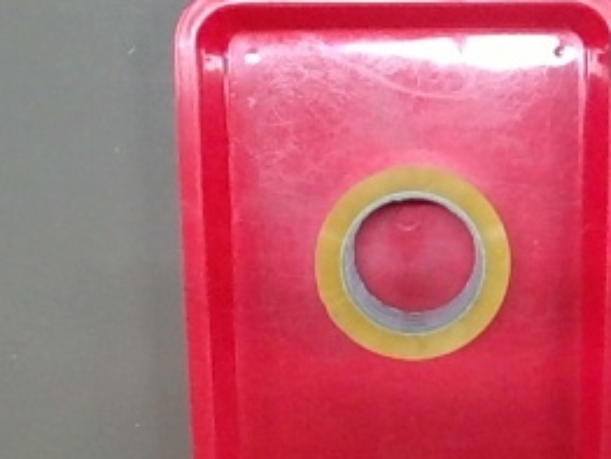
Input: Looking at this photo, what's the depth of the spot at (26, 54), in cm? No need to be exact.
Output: 58 cm.
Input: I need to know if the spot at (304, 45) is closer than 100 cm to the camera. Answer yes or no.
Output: Yes.
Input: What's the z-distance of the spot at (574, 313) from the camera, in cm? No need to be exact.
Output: 55 cm.
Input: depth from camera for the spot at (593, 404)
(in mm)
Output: 539 mm.
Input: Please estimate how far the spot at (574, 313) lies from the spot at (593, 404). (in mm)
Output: 58 mm.
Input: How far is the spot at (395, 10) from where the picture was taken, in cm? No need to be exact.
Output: 53 cm.
